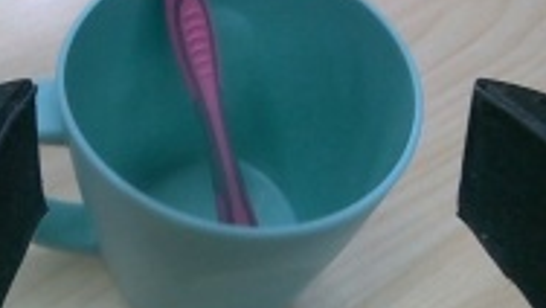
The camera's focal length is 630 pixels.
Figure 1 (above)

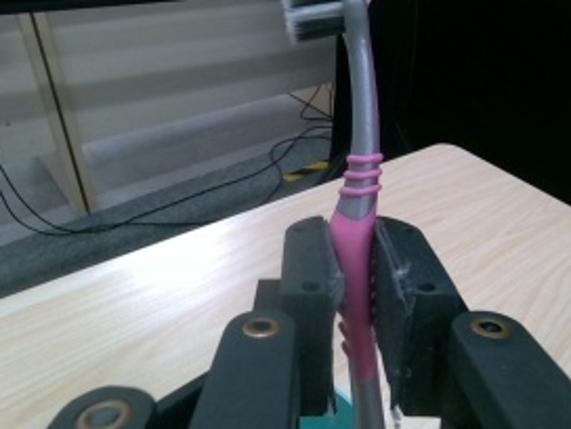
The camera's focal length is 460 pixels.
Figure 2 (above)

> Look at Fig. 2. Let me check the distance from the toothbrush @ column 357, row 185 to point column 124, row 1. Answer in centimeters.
91.0 cm.
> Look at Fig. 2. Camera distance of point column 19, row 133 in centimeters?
131.3 cm.
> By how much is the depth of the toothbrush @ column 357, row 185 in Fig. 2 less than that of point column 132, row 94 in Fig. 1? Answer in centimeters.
9.9 cm.
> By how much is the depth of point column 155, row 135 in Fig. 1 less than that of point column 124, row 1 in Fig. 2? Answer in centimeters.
63.9 cm.
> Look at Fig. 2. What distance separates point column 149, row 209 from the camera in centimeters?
165.6 cm.
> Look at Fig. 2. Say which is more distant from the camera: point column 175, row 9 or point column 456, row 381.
Point column 175, row 9.
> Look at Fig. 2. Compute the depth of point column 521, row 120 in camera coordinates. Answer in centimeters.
109.1 cm.
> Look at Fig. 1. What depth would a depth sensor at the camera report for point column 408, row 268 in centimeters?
24.6 cm.
